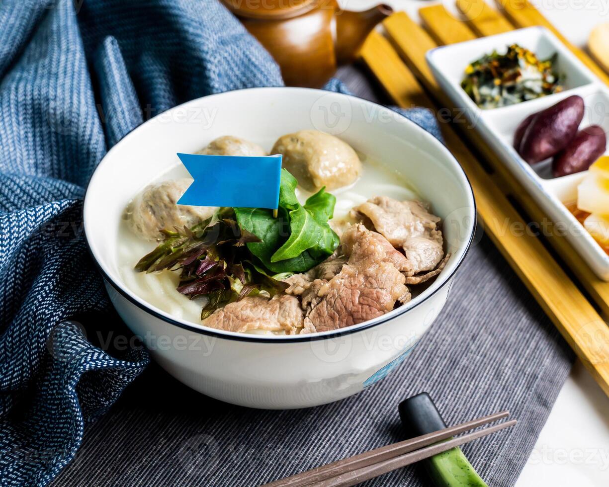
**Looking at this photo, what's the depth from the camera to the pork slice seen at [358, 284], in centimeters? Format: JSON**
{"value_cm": 39.8}

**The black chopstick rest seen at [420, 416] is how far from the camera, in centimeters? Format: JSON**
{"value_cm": 41.7}

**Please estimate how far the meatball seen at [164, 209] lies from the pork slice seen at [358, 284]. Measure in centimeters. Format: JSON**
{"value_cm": 10.1}

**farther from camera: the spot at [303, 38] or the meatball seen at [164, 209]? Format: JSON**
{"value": "spot at [303, 38]"}

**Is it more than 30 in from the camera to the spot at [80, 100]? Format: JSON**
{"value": false}

